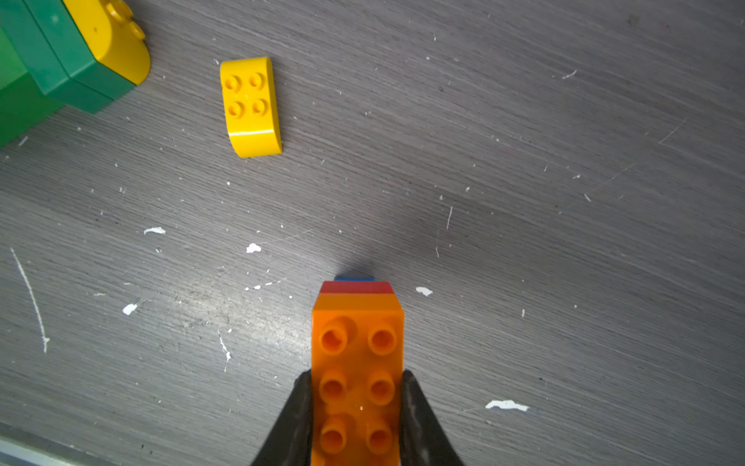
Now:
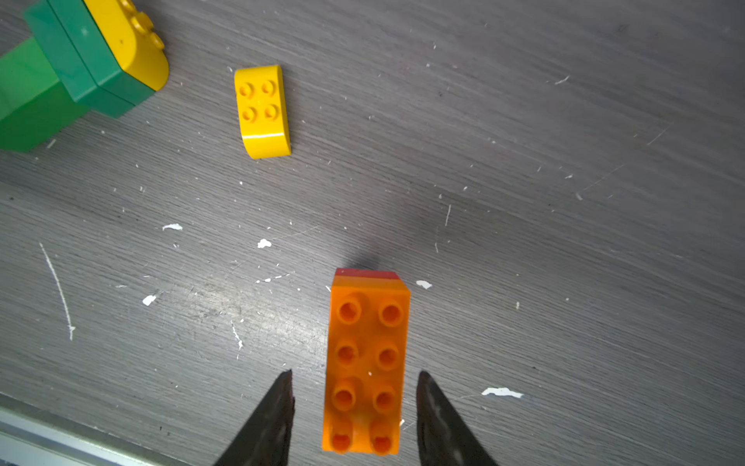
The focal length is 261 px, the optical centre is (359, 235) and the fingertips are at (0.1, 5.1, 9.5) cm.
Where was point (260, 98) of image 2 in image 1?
[248, 92]
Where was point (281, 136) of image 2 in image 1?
[271, 133]
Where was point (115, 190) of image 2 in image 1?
[92, 191]
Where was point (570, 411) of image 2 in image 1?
[579, 424]
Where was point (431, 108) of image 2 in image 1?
[431, 104]
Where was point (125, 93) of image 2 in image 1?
[101, 86]
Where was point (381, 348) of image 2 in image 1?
[373, 380]
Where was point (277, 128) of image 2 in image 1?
[266, 124]
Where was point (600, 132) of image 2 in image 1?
[609, 129]
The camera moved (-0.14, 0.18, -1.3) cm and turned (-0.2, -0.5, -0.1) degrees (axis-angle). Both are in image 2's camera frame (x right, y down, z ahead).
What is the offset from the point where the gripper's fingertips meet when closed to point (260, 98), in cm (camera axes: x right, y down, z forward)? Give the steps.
Match in image 1: (248, 92)
Lens distortion: small
Without the rotation = (248, 92) rotated by (0.2, 0.5, 0.1) degrees = (251, 91)
Disparity in x = 251 - 260 = -9 px, too small to triangulate
Estimated depth ≈ 18.7 cm
Right of the camera ≈ -7.1 cm
Down from the camera ≈ -9.1 cm
Offset = (right, down, depth) - fingertips = (-7.1, -9.1, 18.7) - (0.1, 5.1, 9.5) = (-7.2, -14.2, 9.2) cm
Would closing now pinch that exact spot? no
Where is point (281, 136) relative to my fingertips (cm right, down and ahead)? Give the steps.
Match in image 1: (271, 133)
Lens distortion: small
Without the rotation = (271, 133) rotated by (0.2, 0.5, 0.1) degrees = (274, 132)
Disparity in x = 274 - 281 = -7 px, too small to triangulate
Estimated depth ≈ 18.9 cm
Right of the camera ≈ -5.6 cm
Down from the camera ≈ -6.7 cm
Offset = (right, down, depth) - fingertips = (-5.6, -6.7, 18.9) - (0.1, 5.1, 9.5) = (-5.7, -11.8, 9.4) cm
Would closing now pinch that exact spot? no
